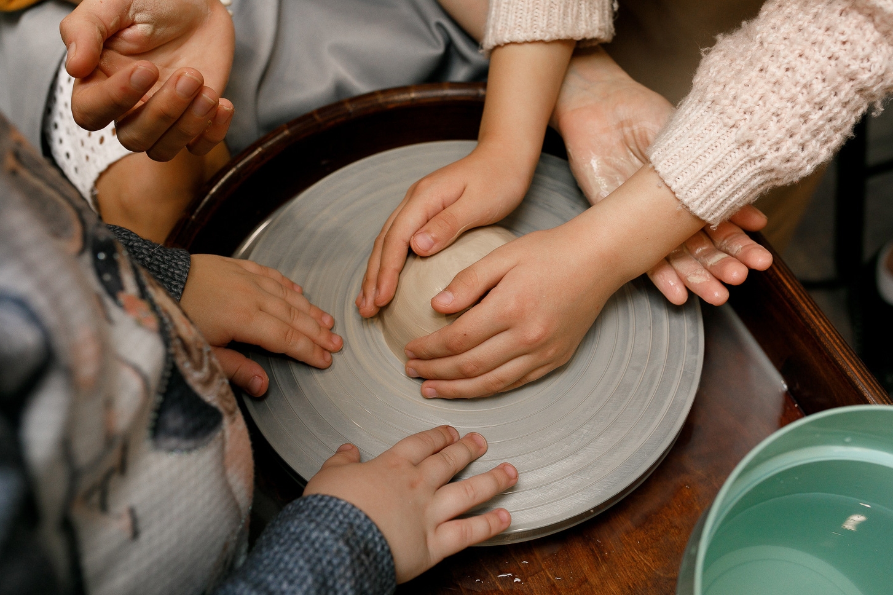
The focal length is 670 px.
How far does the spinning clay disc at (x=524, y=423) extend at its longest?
about 11.1 inches
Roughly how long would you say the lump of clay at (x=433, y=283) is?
about 3.7 inches
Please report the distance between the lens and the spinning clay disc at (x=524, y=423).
about 15.3 inches
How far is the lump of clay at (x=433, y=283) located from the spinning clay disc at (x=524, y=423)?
about 3.9 inches
